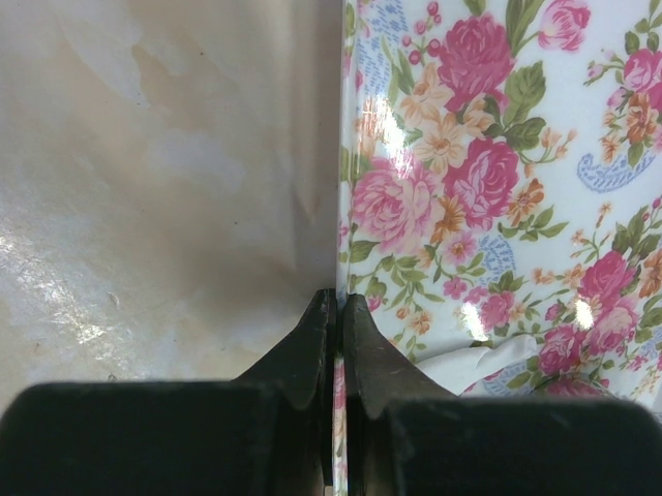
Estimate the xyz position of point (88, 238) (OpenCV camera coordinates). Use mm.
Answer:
(-62, -2, 114)

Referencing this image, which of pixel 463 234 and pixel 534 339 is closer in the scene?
pixel 463 234

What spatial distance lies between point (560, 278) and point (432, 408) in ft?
0.54

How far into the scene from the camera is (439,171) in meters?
0.14

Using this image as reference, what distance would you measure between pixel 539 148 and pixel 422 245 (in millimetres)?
50

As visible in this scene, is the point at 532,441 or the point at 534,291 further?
the point at 534,291

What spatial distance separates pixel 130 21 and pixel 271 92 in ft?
0.11

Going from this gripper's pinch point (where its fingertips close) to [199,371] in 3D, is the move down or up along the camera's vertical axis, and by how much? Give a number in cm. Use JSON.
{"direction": "down", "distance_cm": 2.0}

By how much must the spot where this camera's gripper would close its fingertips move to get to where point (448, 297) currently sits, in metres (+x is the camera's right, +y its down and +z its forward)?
(0.040, -0.002, 0.011)

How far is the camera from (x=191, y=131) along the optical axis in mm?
112

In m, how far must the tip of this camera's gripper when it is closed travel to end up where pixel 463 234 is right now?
0.05

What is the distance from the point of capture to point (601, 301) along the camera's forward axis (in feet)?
0.62

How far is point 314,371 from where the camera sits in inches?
3.26

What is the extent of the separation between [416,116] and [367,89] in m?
0.02

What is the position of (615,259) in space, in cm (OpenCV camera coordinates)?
(11.8, 0.5, 18.2)

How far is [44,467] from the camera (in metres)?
0.03

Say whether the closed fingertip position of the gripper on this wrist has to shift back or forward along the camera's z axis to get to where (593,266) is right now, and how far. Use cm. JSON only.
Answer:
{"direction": "forward", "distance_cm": 3.0}

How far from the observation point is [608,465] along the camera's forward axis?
3.0 centimetres

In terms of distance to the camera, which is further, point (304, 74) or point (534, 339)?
point (534, 339)

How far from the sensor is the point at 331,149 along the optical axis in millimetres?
125

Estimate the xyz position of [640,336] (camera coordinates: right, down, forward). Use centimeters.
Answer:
(15.0, 4.3, 21.1)

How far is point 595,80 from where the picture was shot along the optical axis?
0.14 meters

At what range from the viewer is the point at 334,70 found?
116 mm

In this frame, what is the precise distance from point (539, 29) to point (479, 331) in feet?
0.35

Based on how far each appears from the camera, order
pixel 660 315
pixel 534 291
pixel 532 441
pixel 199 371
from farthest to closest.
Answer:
pixel 660 315 > pixel 534 291 > pixel 199 371 > pixel 532 441

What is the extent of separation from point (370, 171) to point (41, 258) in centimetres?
9.0

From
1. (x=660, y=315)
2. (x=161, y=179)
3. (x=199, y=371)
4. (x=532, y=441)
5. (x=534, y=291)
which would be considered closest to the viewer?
(x=532, y=441)
